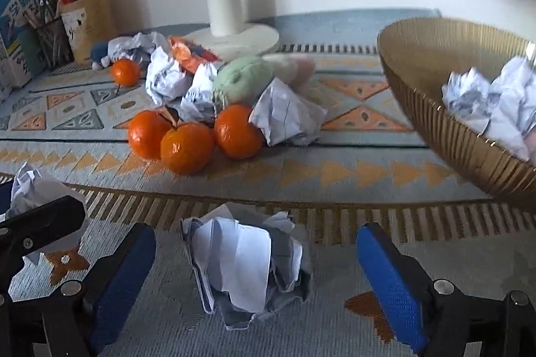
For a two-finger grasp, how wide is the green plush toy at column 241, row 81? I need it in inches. 1.8 in
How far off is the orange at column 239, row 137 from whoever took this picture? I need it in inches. 7.9 in
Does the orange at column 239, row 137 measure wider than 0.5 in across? yes
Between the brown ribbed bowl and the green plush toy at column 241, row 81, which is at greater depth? the brown ribbed bowl
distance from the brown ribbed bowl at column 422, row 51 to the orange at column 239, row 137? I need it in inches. 8.4 in
